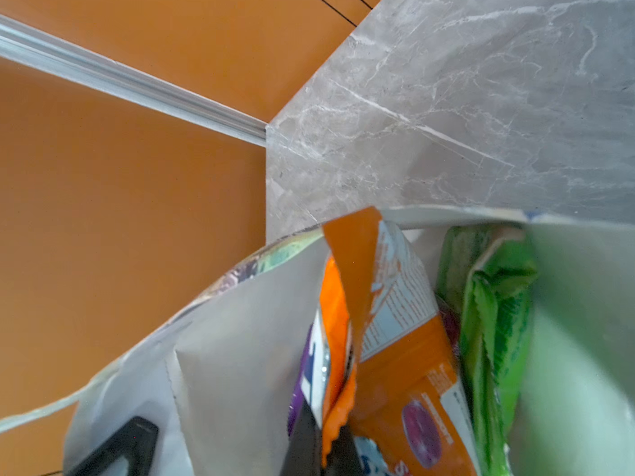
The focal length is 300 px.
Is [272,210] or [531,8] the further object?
[272,210]

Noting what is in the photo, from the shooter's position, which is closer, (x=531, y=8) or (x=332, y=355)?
(x=332, y=355)

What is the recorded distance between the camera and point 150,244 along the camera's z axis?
0.585m

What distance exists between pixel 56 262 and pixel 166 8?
0.425m

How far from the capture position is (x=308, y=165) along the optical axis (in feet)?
1.905

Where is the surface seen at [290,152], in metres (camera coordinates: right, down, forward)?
(-0.058, -0.170, 0.646)

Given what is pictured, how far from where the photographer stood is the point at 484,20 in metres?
0.335

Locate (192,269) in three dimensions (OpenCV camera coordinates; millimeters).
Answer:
(-253, 60, 617)

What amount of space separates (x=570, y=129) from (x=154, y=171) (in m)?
0.659

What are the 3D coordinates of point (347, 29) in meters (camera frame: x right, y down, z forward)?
(0.054, -0.350, 0.544)

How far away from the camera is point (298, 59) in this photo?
1.958ft

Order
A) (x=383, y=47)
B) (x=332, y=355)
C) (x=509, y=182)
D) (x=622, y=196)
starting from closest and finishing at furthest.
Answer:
(x=332, y=355)
(x=622, y=196)
(x=509, y=182)
(x=383, y=47)

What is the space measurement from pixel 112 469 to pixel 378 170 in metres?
0.395

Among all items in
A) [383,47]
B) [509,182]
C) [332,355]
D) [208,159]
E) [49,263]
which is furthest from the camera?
[208,159]

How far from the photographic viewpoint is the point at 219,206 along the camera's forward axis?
0.686 meters

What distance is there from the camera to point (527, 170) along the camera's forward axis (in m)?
0.278

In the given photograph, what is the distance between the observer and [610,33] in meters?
0.242

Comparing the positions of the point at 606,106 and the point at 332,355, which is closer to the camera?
the point at 332,355

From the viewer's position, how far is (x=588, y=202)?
0.239 m

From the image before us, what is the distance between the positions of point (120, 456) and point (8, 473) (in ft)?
1.532

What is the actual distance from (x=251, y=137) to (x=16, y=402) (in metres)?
0.622

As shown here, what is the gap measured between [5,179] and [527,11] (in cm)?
73.5

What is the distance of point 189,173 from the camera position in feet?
2.173
